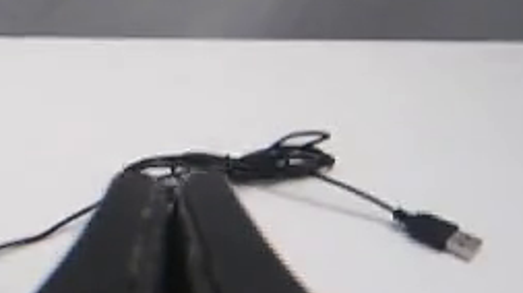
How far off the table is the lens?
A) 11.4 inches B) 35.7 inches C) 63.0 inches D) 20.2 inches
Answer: A) 11.4 inches
